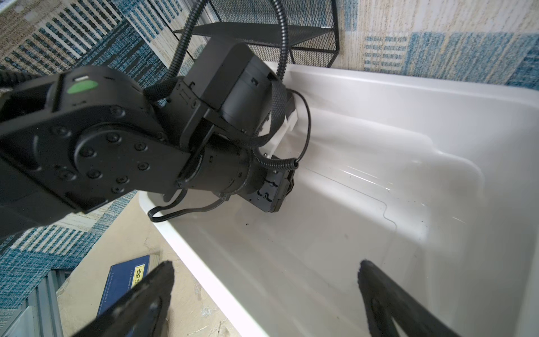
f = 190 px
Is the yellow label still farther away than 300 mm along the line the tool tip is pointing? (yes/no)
No.
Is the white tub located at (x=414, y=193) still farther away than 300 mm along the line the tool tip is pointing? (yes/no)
No.
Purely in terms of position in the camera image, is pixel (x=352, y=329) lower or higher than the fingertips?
Lower.
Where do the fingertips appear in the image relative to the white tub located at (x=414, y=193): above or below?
Below.
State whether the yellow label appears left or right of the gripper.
left
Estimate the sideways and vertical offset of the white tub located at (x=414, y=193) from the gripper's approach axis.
Right 211 mm, down 65 mm.
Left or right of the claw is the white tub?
right
